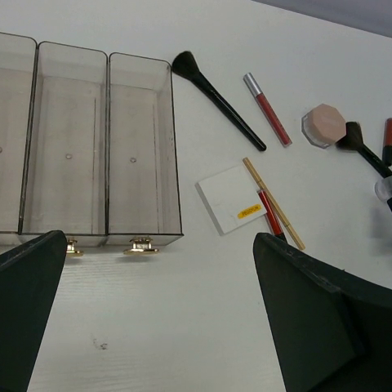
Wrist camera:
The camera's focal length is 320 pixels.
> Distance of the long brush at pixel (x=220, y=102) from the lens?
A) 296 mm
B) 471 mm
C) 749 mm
B
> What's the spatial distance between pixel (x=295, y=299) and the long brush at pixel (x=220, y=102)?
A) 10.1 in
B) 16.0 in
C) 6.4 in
B
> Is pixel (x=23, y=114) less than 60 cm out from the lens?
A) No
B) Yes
B
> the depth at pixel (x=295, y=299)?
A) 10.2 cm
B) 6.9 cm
A
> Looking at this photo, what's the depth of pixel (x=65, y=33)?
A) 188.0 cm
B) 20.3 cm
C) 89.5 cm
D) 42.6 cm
D
